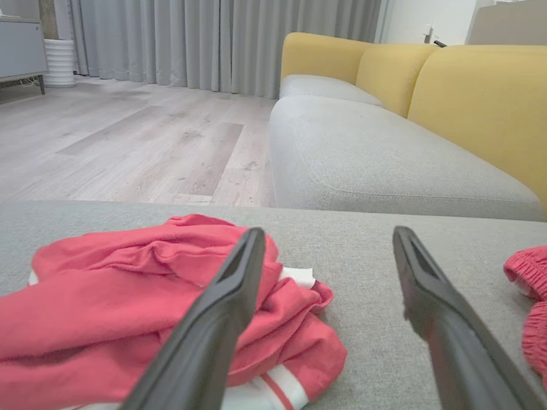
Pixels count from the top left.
Query: Check: the spot at column 353, row 20 nearer than 200 inches to camera?
A) No B) Yes
Result: B)
Query: Where along the depth axis is the spot at column 484, row 240, counting from the camera?
A) 30 inches B) 6 inches C) 14 inches D) 3 inches
Result: C)
Query: From this vantage point, how far off is the spot at column 470, row 205?
A) 8 inches B) 16 inches C) 24 inches D) 11 inches
Result: C)
Query: Does the spot at column 505, row 160 appear deeper in the image than the spot at column 287, row 19?
A) No B) Yes
Result: A)
Query: For my depth test, please say which of the spot at column 172, row 273 and the spot at column 276, row 49 is the farther object.
A) the spot at column 172, row 273 B) the spot at column 276, row 49
Result: B)
